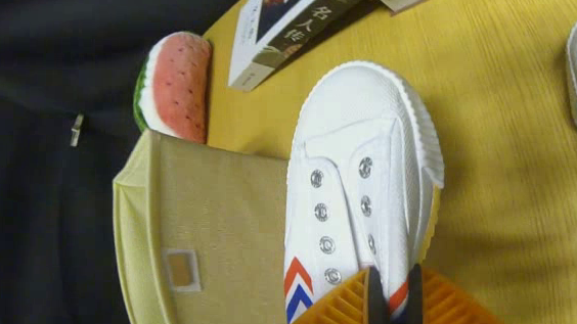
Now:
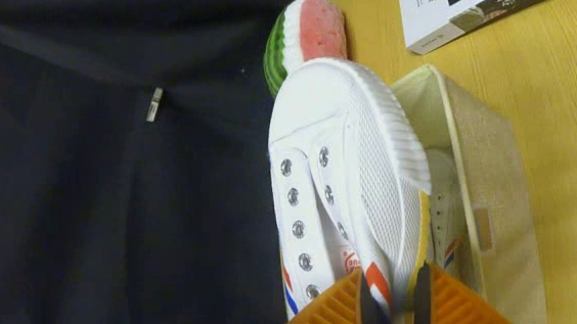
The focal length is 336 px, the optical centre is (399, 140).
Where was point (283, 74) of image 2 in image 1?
[137, 113]
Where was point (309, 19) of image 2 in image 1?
[163, 61]
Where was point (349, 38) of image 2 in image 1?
[209, 72]
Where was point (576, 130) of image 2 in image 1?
hidden
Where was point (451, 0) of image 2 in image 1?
[258, 37]
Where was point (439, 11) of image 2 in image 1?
[250, 49]
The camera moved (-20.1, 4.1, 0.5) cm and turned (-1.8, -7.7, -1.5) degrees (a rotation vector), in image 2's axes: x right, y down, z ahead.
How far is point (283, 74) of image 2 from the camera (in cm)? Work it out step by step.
Same point in image 1: (137, 113)
Lens distortion: too large to triangulate
Estimated depth ≈ 49.4 cm
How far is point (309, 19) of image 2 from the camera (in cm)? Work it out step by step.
Same point in image 1: (163, 61)
Lens distortion: too large to triangulate
Estimated depth ≈ 51.7 cm
